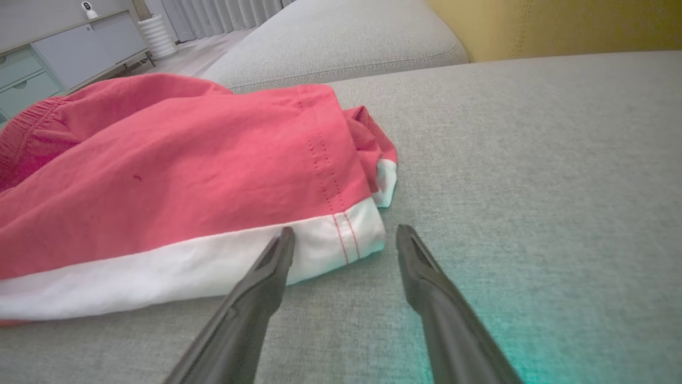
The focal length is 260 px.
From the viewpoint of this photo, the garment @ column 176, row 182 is 112 mm away.
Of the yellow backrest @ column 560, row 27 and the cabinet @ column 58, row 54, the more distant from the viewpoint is the cabinet.
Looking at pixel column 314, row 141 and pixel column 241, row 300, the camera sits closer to pixel column 241, row 300.
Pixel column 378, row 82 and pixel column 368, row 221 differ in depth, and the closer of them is pixel column 368, row 221.
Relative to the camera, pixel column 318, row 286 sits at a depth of 108 mm.
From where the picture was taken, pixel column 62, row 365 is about 104 mm away.
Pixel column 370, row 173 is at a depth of 120 mm.
